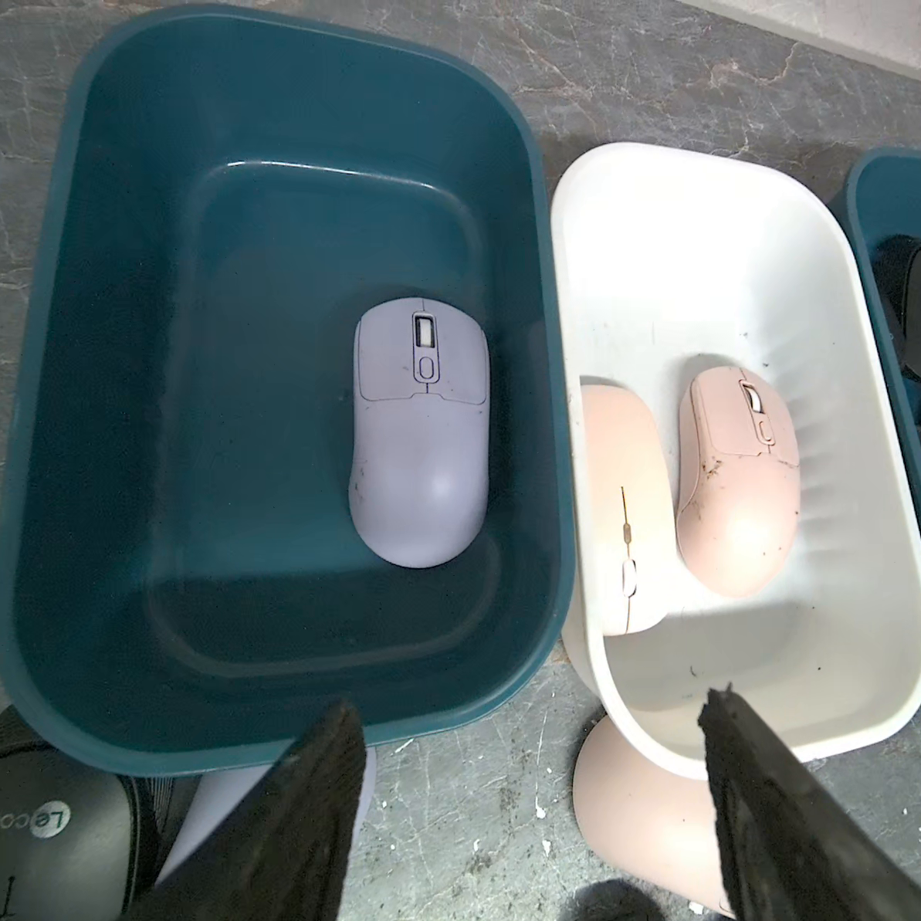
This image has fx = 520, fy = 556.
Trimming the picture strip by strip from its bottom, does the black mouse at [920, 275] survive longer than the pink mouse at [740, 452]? yes
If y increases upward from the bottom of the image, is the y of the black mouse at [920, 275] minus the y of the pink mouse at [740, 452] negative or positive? positive
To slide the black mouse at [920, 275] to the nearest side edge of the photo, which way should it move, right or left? right
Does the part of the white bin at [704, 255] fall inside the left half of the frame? no
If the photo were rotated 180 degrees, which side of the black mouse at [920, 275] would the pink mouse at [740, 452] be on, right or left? right
